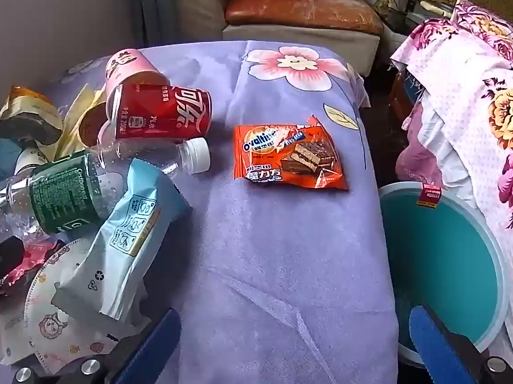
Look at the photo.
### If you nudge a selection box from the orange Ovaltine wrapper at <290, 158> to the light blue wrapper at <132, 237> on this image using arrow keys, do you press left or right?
left

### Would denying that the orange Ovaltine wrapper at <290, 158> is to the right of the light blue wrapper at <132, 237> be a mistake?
yes

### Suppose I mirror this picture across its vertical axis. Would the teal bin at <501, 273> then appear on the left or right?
left

